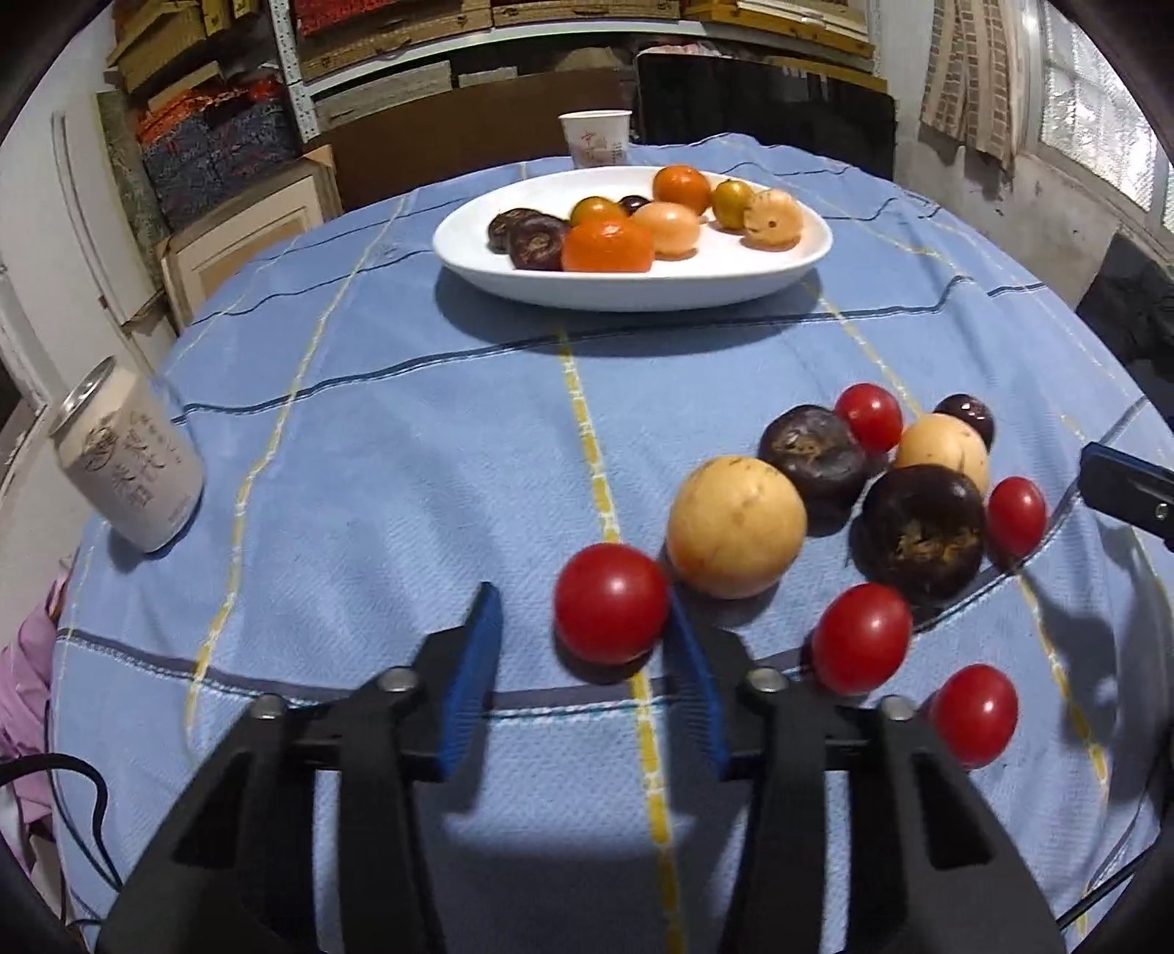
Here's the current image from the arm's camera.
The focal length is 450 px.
If the gripper picked up the red tomato @ (609, 591), would it bring it closer to the camera or farther from the camera to place it at the large orange @ (593, 246)?
Farther.
Image-space vertical direction needed to move the paper cup onto the red tomato @ (609, 591): up or down?
Down.
In terms of width, is the red tomato @ (609, 591) larger than 0.06m? Write 1 for yes and 0 for no.
0
Given the location of the paper cup @ (596, 133), what camera-frame translation (left/right, up/down, forward/back) would bring the large orange @ (593, 246) to it?
Right: 0.010m / up: 0.234m / forward: 0.156m.
